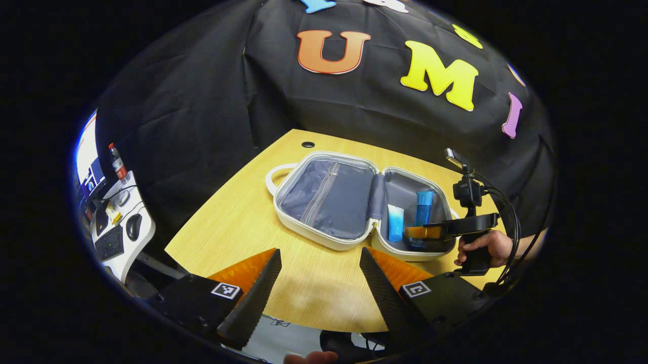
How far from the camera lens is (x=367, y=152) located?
2.024ft

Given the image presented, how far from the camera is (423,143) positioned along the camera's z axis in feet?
1.932

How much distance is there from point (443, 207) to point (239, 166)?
91.7 centimetres

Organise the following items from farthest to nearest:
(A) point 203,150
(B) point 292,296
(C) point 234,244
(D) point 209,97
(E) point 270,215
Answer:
1. (A) point 203,150
2. (D) point 209,97
3. (E) point 270,215
4. (C) point 234,244
5. (B) point 292,296

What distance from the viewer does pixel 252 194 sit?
372 millimetres

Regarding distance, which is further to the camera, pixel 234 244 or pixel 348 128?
pixel 348 128

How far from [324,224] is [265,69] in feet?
2.426

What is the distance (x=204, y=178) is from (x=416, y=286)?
91.5 cm

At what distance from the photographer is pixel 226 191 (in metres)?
0.363

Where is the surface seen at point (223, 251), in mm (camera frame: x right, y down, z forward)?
(-197, 151, 247)

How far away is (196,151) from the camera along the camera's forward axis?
0.571 m

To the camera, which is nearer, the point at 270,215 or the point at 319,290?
the point at 319,290

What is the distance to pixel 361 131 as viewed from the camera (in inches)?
25.23

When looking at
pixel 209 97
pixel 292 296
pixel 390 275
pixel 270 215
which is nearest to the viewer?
pixel 390 275

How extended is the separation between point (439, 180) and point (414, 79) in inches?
18.80

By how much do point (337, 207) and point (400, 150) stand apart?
515 mm

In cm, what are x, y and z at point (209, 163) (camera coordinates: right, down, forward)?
(-56.8, -11.8, 65.4)

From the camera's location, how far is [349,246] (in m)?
0.264

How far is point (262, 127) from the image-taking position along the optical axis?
0.718 metres

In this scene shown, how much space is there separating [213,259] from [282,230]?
0.167 m

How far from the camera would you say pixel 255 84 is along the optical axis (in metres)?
0.561

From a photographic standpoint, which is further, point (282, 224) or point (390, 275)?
point (282, 224)

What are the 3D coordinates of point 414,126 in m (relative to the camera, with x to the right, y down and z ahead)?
(0.376, -0.270, 0.547)
